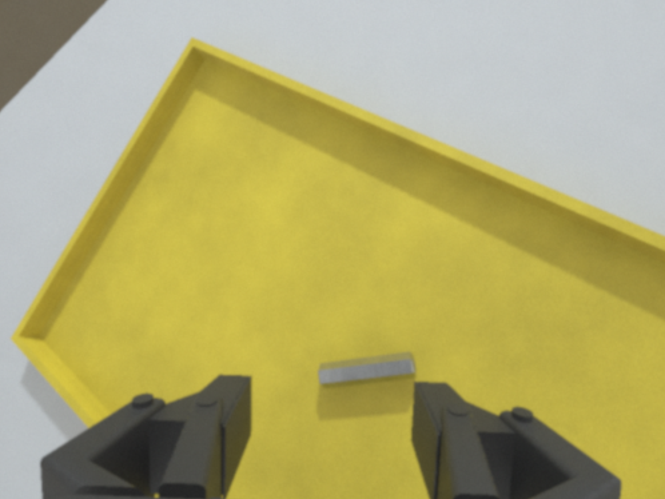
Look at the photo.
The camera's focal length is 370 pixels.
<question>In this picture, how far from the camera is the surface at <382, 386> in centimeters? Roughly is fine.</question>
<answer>Its depth is about 14 cm.</answer>
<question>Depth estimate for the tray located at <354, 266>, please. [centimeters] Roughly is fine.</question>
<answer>Looks like 15 cm.</answer>
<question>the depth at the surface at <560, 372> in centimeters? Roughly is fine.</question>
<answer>Estimated at 12 cm.</answer>
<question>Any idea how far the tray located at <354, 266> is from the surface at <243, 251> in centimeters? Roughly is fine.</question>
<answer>The distance is about 5 cm.</answer>
